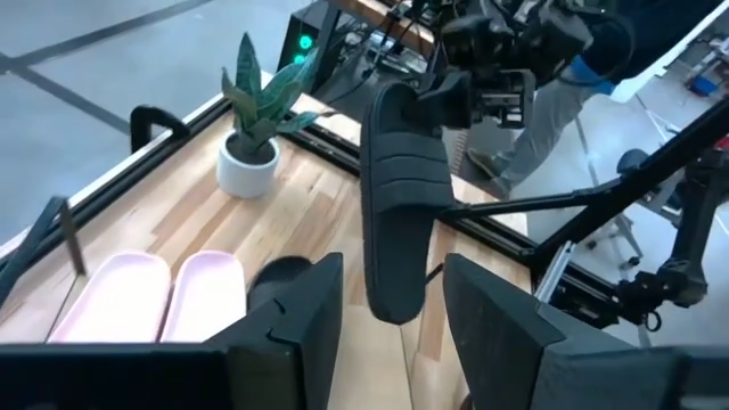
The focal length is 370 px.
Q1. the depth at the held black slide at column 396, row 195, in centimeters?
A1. 34.9 cm

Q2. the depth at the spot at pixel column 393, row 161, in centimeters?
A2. 35.9 cm

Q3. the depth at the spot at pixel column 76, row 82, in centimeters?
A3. 180.4 cm

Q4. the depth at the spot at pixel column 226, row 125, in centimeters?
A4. 73.2 cm

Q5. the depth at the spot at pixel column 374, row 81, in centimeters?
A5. 264.1 cm

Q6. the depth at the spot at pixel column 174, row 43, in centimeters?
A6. 232.1 cm

